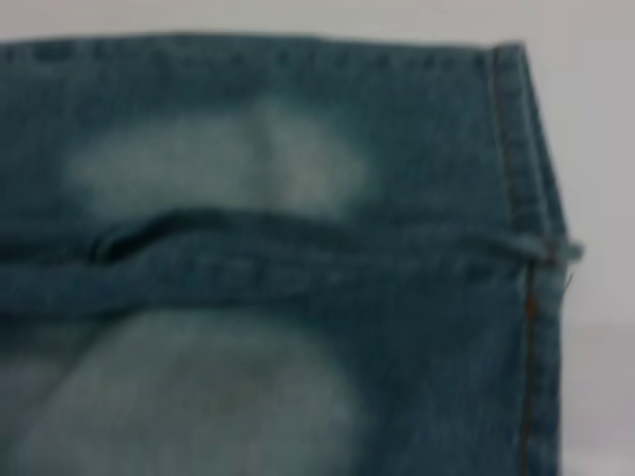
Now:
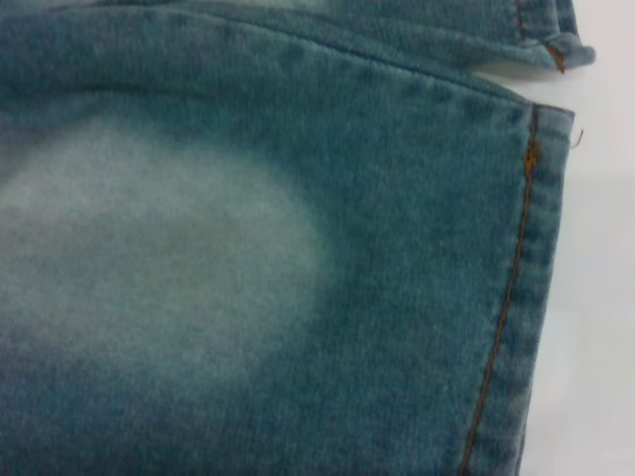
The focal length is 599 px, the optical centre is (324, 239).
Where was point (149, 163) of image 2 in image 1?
[194, 349]
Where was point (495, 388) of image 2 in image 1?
out of view
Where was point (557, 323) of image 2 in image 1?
out of view
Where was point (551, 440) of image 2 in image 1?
out of view
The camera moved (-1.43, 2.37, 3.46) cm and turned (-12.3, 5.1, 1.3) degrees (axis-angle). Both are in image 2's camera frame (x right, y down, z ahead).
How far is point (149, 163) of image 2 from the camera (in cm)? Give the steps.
Match in image 1: (194, 349)
Lens distortion: small
Without the rotation = (194, 349) rotated by (12.3, -5.1, -1.3) degrees = (141, 224)
Shift in y = 224 - 163 = 61 px
Pixels from centre = 224 - 239 = -15 px
Depth = (focal length * move down - pixels from centre * move ahead) / shift = (599 * 2.37 - (-15) * 3.46) / 61 = (1419.63 - (-51.9)) / 61 = 1471.53 / 61 = 24.1 cm
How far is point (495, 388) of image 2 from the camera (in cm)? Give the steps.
Match in image 1: out of view, so can't triangulate
Depth by eye: about 21.3 cm
